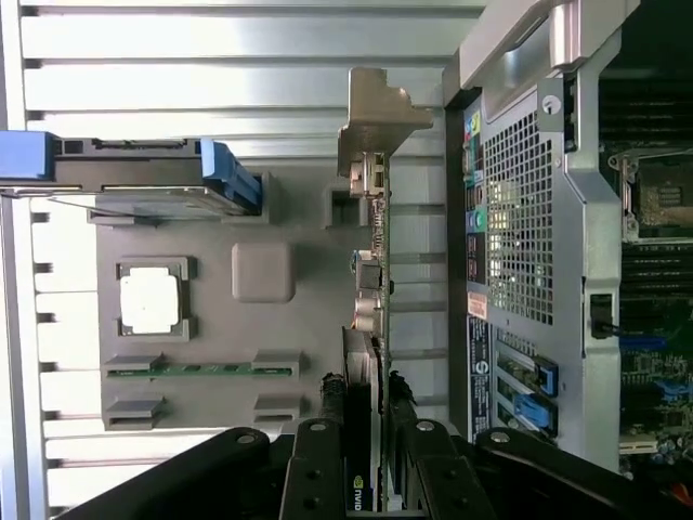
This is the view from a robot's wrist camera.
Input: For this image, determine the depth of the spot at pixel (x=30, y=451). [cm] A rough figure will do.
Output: 35 centimeters
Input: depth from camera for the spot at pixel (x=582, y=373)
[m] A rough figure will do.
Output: 0.19 meters
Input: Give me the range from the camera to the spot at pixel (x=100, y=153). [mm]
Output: 186 millimeters
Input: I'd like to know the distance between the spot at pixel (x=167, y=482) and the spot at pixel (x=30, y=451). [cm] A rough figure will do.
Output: 36 centimeters
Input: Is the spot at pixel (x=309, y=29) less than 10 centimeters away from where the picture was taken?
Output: No
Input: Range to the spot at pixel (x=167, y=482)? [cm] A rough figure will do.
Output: 8 centimeters
